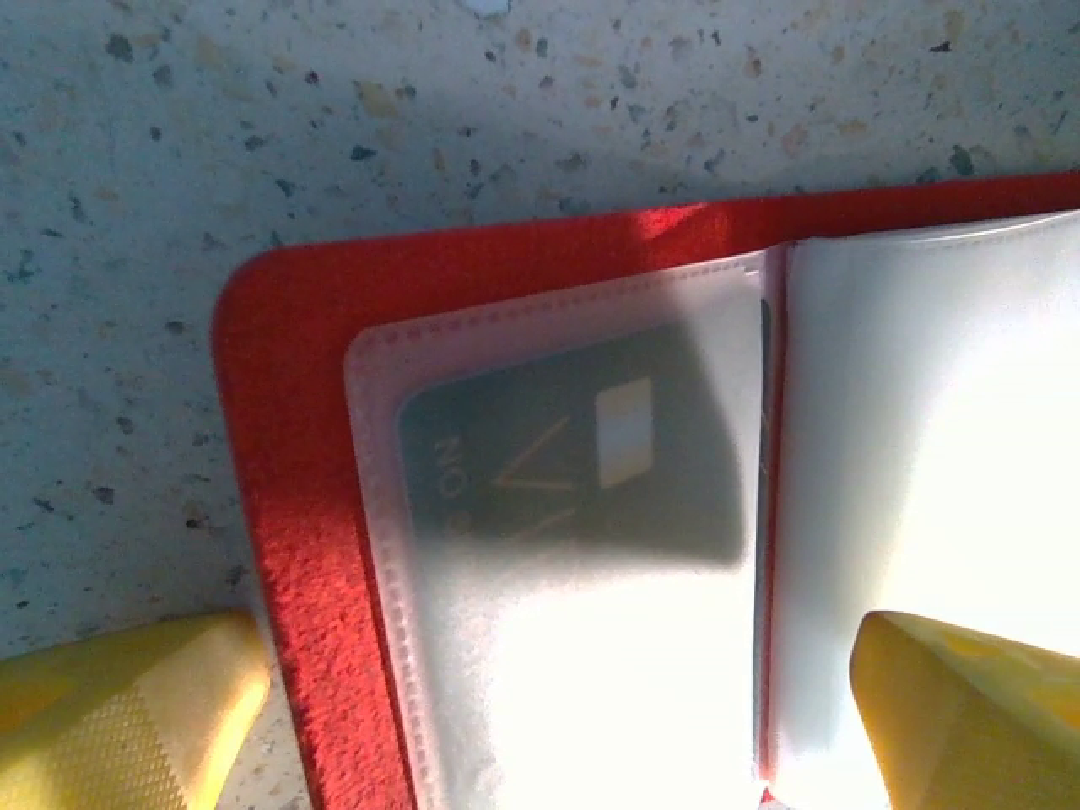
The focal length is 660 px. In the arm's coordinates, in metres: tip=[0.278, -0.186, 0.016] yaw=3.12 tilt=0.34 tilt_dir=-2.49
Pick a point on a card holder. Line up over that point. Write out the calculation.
Card holder: pixel (557, 442)
Going straight down, the gripper lands at: (548, 645)
Gap right in the image ~ -0.002 m
Gap up in the image ~ 0.034 m
Image right, in the arm's axes = (cos(yaw), sin(yaw)) = (cos(3.12), sin(3.12)) = (-1.000, 0.022)
Image up, in the arm's axes = (-sin(yaw), cos(yaw)) = (-0.022, -1.000)
Move = gap right * image right + gap up * image up = -0.002 * (-1.000, 0.022) + 0.034 * (-0.022, -1.000) = (0.001, -0.034) m
Target = tip + move = (0.278, -0.186) + (0.001, -0.034) = (0.279, -0.220) m
Distance to move = sqrt(0.001**2 + (-0.034)**2) = 0.034 m
Lined up before moving (within 0.02 m)? 0.034 >= 0.02, so no
